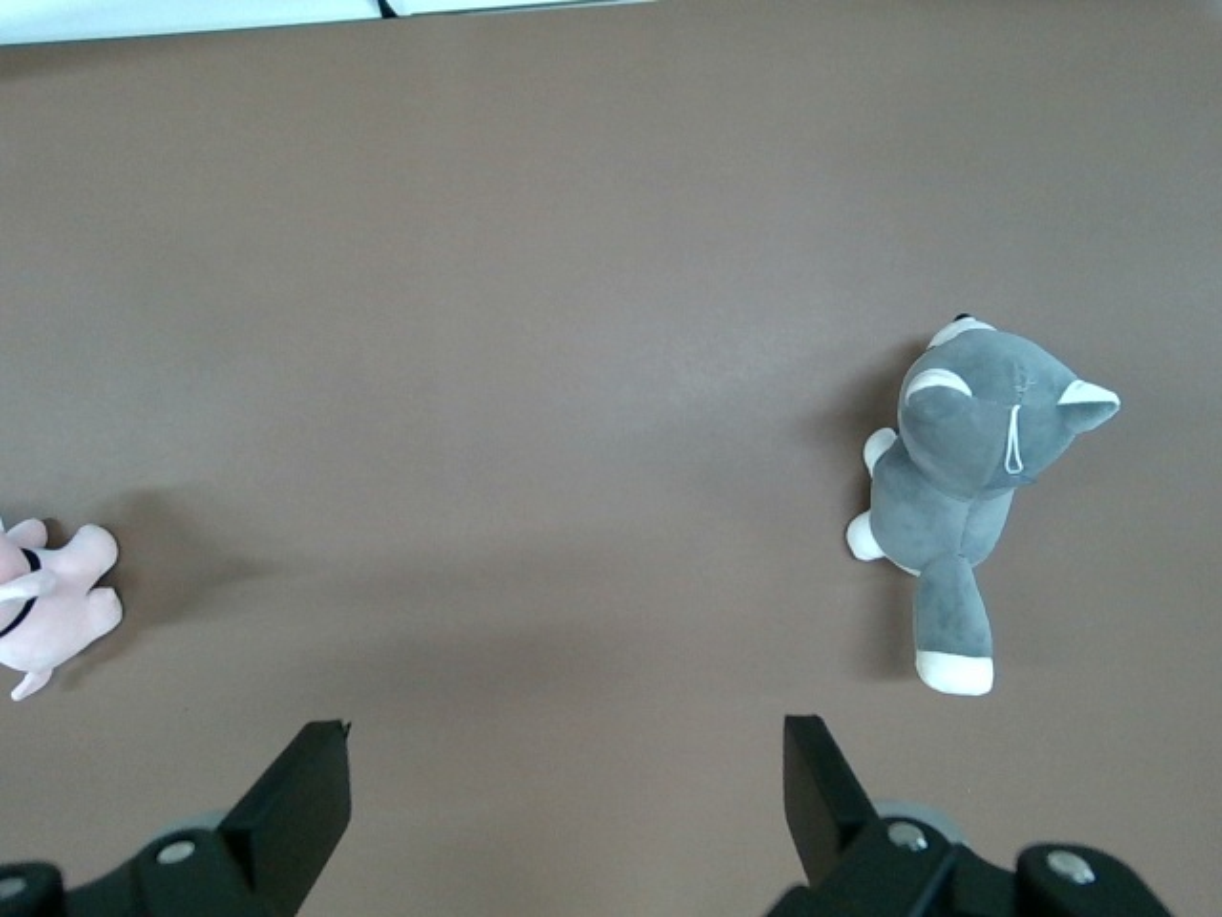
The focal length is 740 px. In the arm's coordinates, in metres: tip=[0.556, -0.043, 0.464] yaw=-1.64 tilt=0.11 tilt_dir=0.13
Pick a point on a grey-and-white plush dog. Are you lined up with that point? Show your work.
Grey-and-white plush dog: at (995, 409)
Where the gripper would land: (610, 525)
Offset right in the picture ≈ 0.256 m
Offset up in the picture ≈ 0.087 m
Picture right, in the arm's axes = (cos(yaw), sin(yaw)) = (cos(-1.64), sin(-1.64)) = (-0.069, -0.998)
Picture up, in the arm's axes = (-sin(yaw), cos(yaw)) = (0.998, -0.069)
Move = offset right × picture right + offset up × picture up = 0.256 × (-0.069, -0.998) + 0.087 × (0.998, -0.069) = (0.069, -0.261) m
Target = tip + move = (0.556, -0.043) + (0.069, -0.261) = (0.625, -0.304) m
Length of the move = √(0.069² + (-0.261)²) = 0.270 m
Lined up (within 0.02 m)? 0.270 ≥ 0.02, so no
